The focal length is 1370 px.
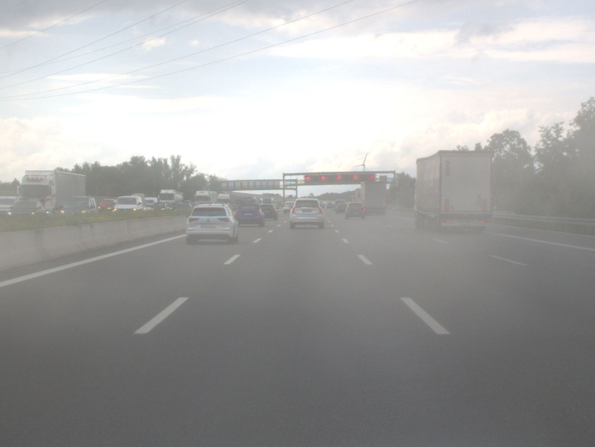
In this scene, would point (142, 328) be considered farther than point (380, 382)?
Yes

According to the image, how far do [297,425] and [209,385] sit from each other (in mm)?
2218

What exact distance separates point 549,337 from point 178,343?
4.24 metres

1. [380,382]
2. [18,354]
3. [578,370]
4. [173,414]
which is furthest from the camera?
[18,354]

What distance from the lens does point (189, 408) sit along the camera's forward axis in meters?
10.3

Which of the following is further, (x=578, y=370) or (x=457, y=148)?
(x=457, y=148)

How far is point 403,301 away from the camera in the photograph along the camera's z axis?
20988 mm

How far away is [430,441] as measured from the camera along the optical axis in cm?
877

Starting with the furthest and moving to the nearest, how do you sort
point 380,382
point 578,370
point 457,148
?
1. point 457,148
2. point 578,370
3. point 380,382

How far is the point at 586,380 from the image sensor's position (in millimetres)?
11893

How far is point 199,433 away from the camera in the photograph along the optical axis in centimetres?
908

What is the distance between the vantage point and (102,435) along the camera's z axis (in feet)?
29.7

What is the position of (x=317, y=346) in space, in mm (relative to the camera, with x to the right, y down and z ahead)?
(212, 1299, 14540)

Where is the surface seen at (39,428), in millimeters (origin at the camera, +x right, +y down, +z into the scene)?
(-1740, 1370, 9260)

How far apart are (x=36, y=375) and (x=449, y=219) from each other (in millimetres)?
53550

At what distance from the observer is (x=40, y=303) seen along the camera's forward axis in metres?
20.8

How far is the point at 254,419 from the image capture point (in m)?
9.76

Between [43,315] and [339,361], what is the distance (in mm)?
6842

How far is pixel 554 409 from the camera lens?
10265 millimetres

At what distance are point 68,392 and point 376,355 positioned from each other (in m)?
3.73

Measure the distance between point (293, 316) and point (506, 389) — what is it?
23.8 ft

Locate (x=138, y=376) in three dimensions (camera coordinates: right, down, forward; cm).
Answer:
(-140, 134, 1212)

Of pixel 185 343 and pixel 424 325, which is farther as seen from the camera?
pixel 424 325
